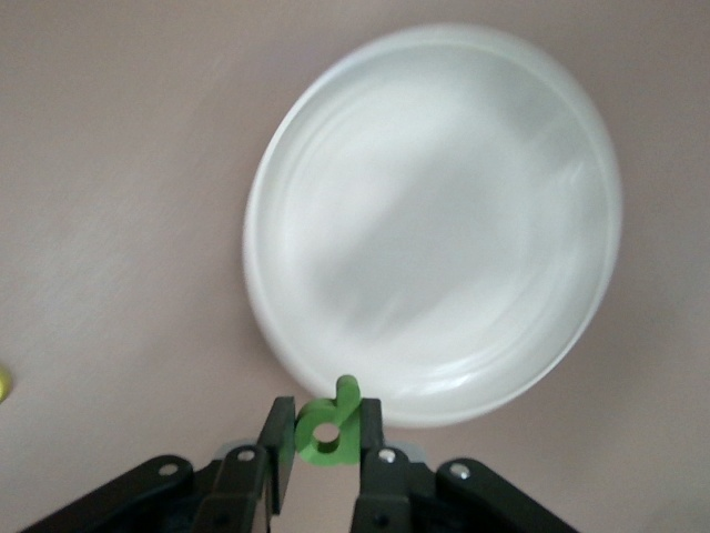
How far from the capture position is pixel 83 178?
0.662 ft

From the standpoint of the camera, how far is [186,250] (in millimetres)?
217

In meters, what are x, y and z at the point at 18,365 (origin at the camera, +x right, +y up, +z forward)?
(-0.168, -0.048, 0.211)

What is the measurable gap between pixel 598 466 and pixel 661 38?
27.7cm

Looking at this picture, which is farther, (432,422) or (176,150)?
(432,422)

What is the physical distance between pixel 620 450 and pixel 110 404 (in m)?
0.328

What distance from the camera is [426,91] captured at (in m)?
0.216

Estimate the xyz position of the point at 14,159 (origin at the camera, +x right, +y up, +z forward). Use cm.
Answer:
(-15.7, 5.0, 19.5)

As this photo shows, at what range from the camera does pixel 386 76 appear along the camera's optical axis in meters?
0.206

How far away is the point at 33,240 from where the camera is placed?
0.202 m

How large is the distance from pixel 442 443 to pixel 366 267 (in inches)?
4.95

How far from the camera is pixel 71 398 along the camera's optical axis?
0.218 m

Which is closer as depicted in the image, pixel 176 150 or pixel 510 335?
pixel 176 150

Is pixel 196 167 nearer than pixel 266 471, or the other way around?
pixel 266 471

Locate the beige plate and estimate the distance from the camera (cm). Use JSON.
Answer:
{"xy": [444, 211], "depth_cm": 23.5}

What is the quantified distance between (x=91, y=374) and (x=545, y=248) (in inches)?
10.11

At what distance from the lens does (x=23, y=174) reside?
197mm

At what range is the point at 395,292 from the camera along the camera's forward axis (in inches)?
9.39
